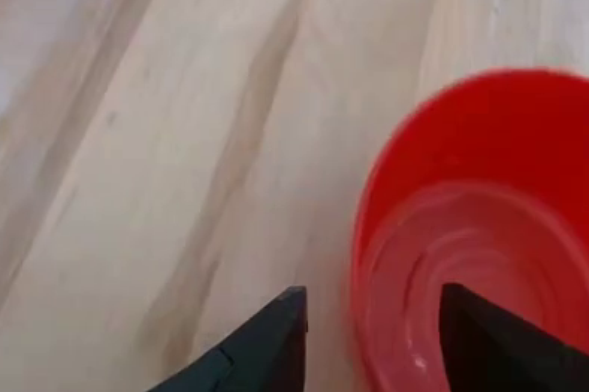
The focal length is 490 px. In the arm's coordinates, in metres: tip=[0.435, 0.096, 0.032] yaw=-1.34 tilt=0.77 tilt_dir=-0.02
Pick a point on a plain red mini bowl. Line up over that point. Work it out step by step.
Plain red mini bowl: pixel (547, 201)
Spot straight below the gripper: (334, 326)
Offset right in the picture ≈ 0.070 m
Offset up in the picture ≈ 0.042 m
Picture right, in the arm's axes = (cos(yaw), sin(yaw)) = (cos(-1.34), sin(-1.34)) = (0.229, -0.973)
Picture up, in the arm's axes = (-sin(yaw), cos(yaw)) = (0.973, 0.229)
Move = offset right * picture right + offset up * picture up = 0.070 * (0.229, -0.973) + 0.042 * (0.973, 0.229) = (0.057, -0.058) m
New position = tip + move = (0.435, 0.096) + (0.057, -0.058) = (0.492, 0.038) m
Distance to move = sqrt(0.057^2 + (-0.058)^2) = 0.081 m
Lined up before moving (within 0.02 m)? 0.081 >= 0.02, so no
